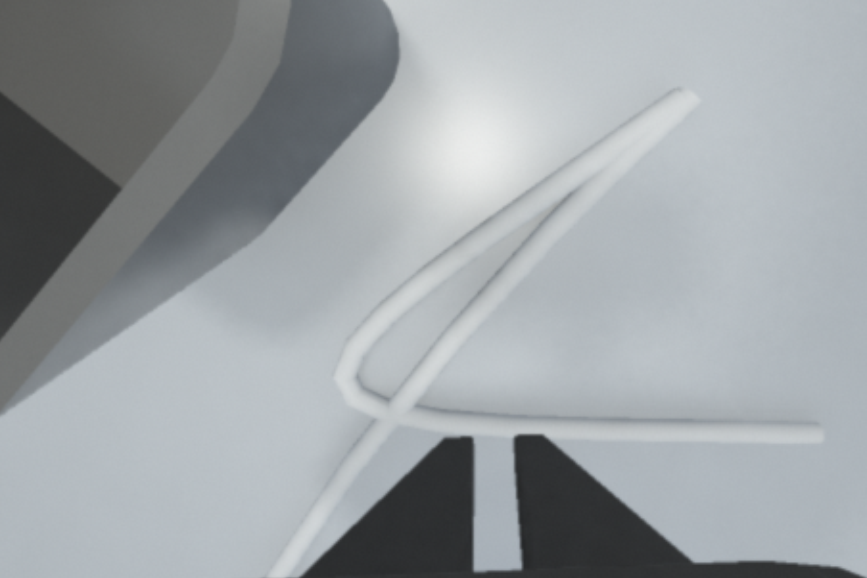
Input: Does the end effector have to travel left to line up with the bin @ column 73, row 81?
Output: Yes.
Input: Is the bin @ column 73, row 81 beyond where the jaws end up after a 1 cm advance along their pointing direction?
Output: Yes.
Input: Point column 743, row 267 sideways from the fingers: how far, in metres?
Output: 0.064 to the right
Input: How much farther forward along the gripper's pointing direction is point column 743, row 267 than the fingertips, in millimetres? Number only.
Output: 27
